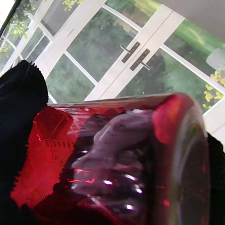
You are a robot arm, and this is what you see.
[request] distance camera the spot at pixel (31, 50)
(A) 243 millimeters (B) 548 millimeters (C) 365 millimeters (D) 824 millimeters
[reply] D
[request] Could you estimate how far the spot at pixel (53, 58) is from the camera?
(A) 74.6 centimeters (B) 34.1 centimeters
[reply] A
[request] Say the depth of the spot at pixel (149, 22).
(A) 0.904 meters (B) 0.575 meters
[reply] B
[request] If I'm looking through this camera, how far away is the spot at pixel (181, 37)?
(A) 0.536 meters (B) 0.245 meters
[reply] A
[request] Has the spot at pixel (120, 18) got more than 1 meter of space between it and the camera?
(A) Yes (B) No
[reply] B
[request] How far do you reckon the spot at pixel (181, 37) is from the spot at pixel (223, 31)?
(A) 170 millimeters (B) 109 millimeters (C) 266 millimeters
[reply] B
